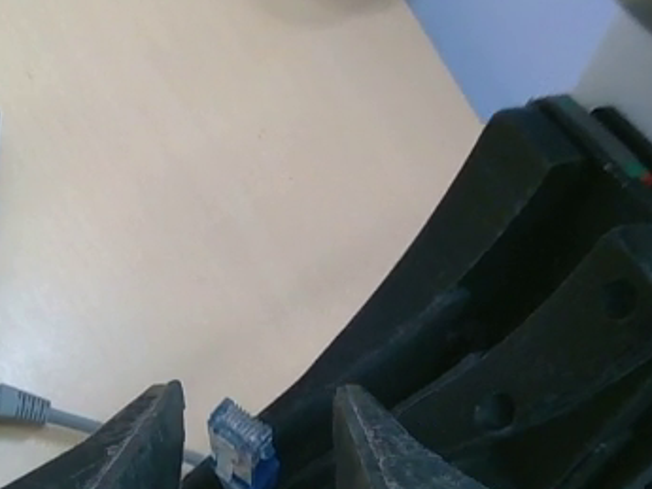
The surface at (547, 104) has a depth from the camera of 15.7 cm.
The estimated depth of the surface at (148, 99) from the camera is 43.3 cm.
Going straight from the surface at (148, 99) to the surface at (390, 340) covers 31.2 cm.
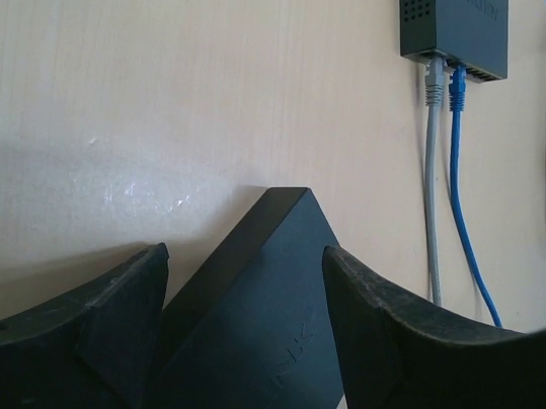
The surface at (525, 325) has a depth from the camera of 54.0 cm.
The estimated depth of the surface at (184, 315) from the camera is 13.9 cm.
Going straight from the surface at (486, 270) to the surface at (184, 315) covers 37.9 cm.
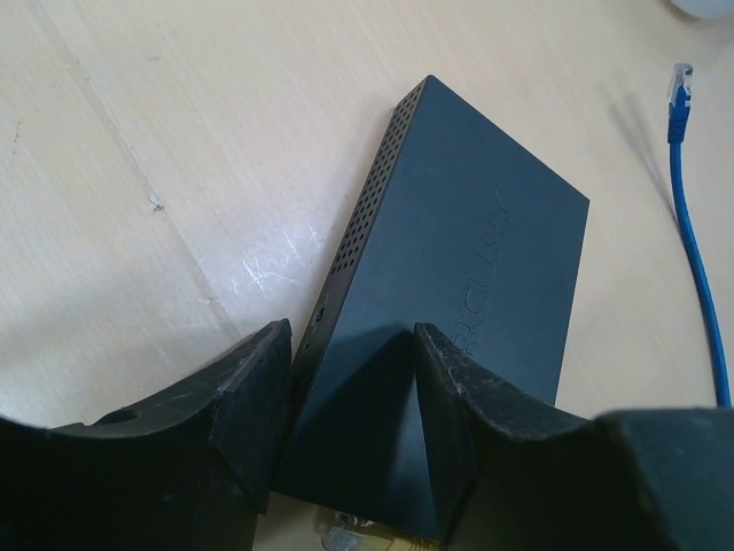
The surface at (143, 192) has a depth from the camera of 14.0 cm.
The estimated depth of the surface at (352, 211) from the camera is 17.6 cm.
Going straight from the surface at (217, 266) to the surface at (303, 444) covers 6.4 cm.
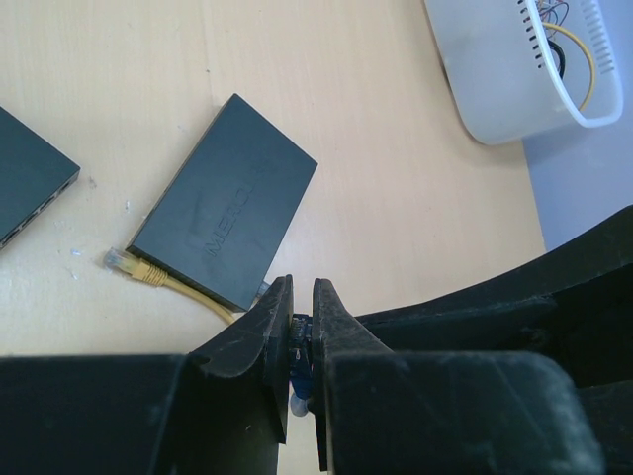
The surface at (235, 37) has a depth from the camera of 36.8 cm.
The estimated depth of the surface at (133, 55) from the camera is 30.5 cm.
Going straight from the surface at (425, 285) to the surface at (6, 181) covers 40.6 cm.
